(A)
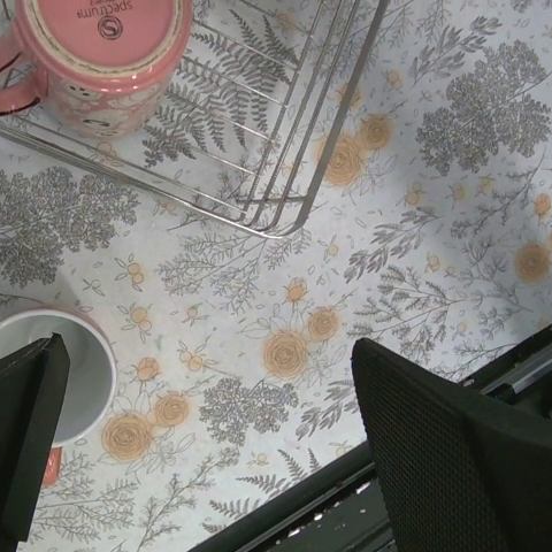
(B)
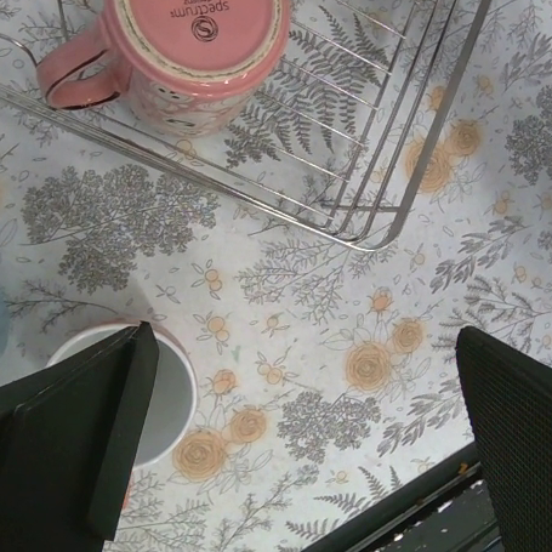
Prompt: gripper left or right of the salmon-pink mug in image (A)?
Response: right

